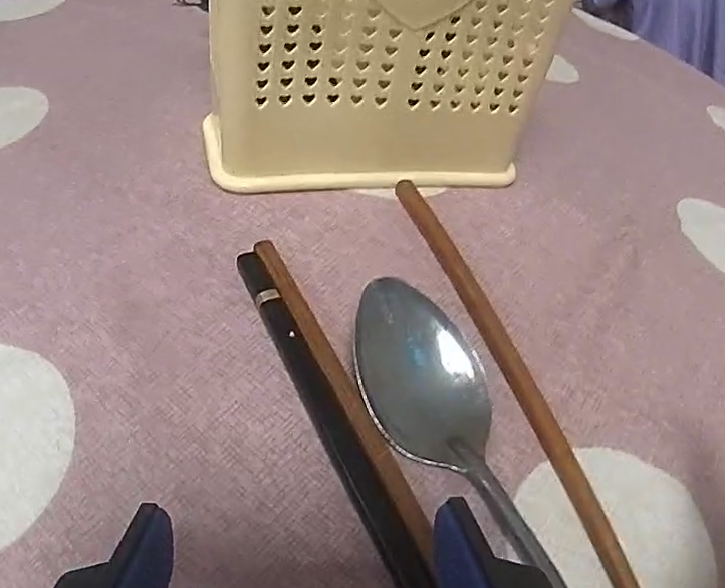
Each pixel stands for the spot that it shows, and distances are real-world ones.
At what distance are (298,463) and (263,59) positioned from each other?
0.435 ft

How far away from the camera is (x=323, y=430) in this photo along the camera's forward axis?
0.160 m

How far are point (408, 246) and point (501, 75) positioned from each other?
0.264 ft

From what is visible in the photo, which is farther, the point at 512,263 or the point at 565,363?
the point at 512,263

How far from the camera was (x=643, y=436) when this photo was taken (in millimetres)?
180

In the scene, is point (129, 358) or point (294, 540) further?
point (129, 358)

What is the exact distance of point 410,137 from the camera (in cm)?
24.0

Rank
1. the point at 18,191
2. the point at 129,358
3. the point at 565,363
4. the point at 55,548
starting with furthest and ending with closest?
the point at 18,191, the point at 565,363, the point at 129,358, the point at 55,548

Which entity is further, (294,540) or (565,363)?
(565,363)

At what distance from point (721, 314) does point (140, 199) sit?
0.244 m

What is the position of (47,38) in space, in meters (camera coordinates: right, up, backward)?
(-0.194, 0.169, -0.331)

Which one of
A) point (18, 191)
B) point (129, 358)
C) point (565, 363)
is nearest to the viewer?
point (129, 358)

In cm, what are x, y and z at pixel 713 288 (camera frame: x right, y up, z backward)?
(16.0, 0.6, -24.7)

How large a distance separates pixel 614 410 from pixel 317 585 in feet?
0.365

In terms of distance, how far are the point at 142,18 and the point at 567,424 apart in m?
0.356

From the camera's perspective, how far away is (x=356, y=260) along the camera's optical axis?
0.215m

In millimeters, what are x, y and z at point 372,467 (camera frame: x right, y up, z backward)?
(3, -44, -153)

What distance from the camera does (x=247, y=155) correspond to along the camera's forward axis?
8.88 inches

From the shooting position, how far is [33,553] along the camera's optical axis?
12.3 cm

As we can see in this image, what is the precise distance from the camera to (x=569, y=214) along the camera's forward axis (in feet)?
0.860

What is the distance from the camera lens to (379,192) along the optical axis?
0.808 feet

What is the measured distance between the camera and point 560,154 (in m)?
0.303

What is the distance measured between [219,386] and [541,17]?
0.178 m
